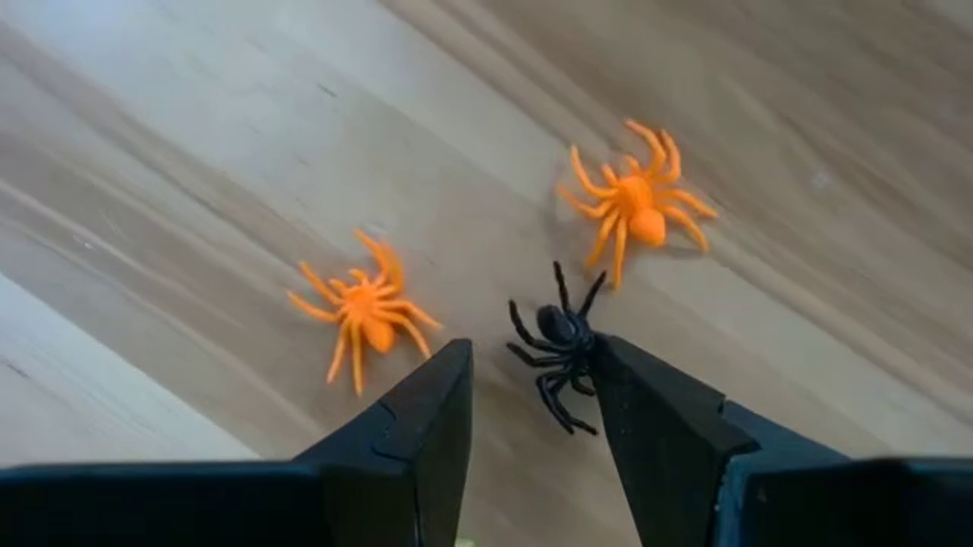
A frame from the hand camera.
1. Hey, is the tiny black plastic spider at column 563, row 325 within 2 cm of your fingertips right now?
yes
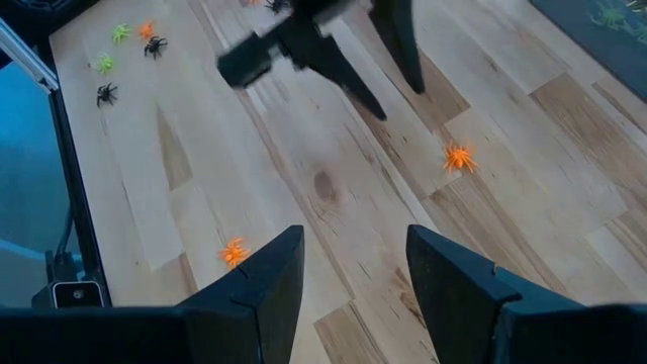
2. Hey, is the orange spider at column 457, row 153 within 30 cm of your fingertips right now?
yes
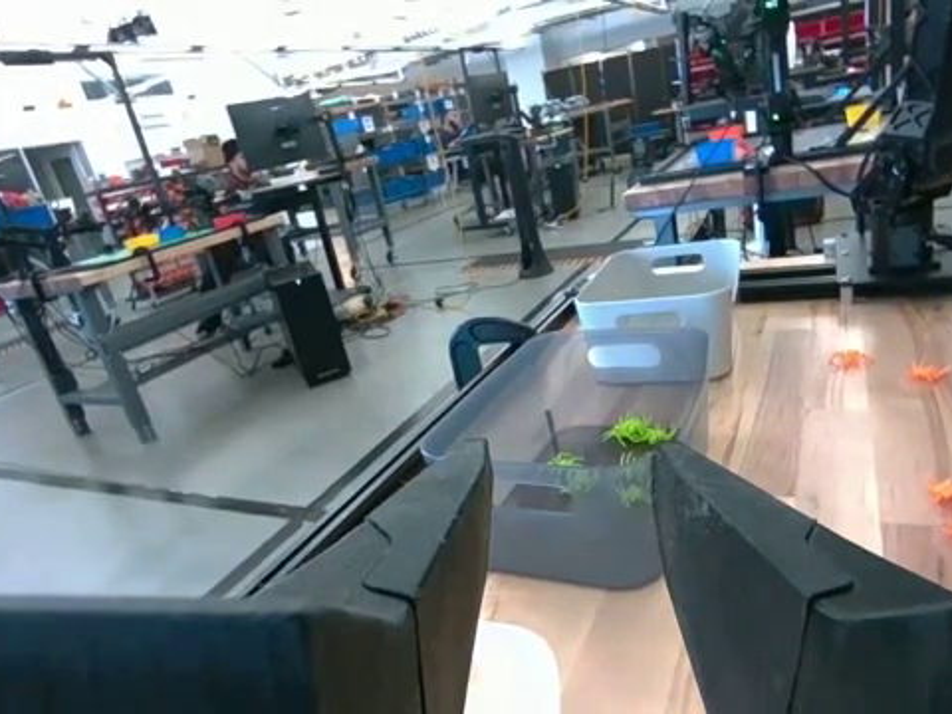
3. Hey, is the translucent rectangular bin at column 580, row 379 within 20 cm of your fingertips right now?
no
